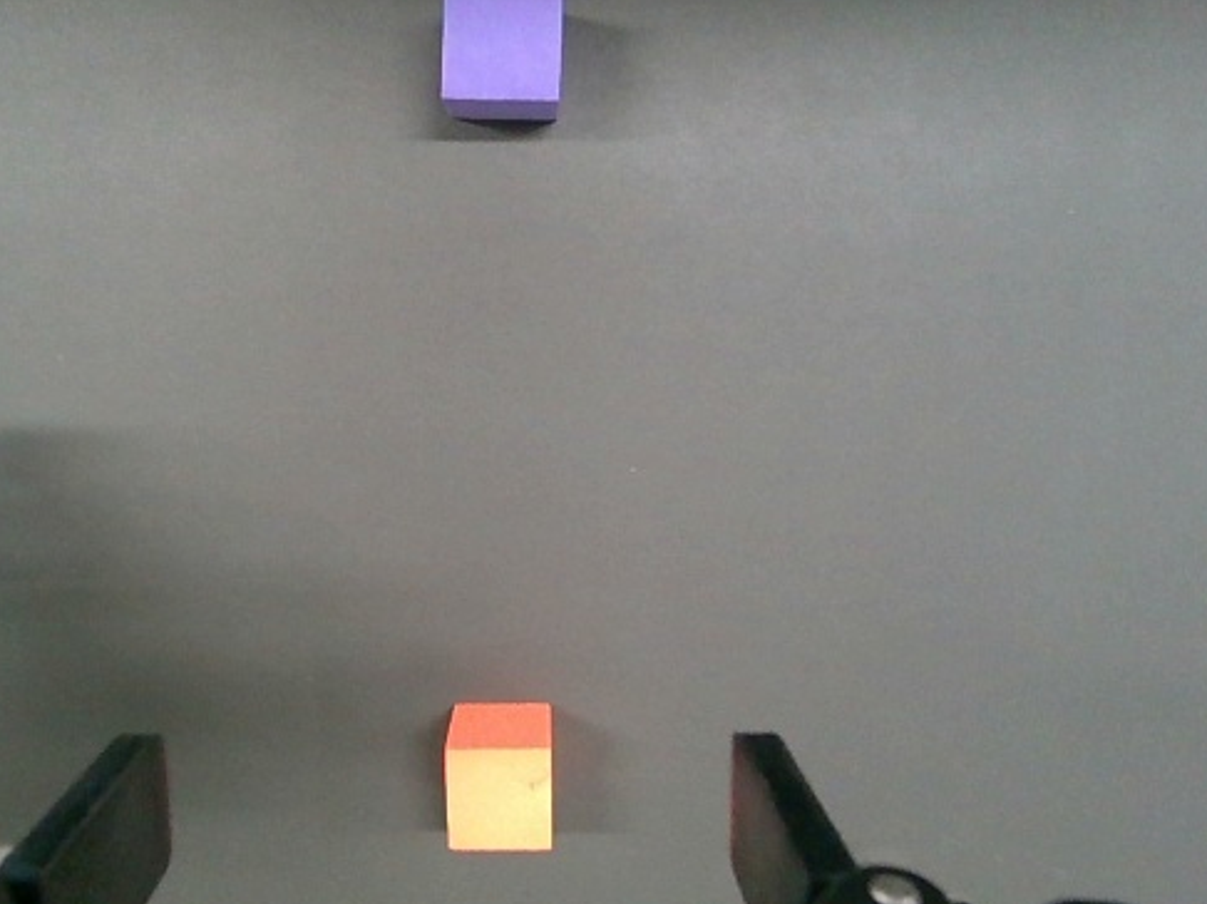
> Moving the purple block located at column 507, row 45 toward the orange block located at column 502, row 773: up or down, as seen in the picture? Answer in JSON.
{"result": "down"}
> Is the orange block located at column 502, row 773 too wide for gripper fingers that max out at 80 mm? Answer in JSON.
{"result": false}
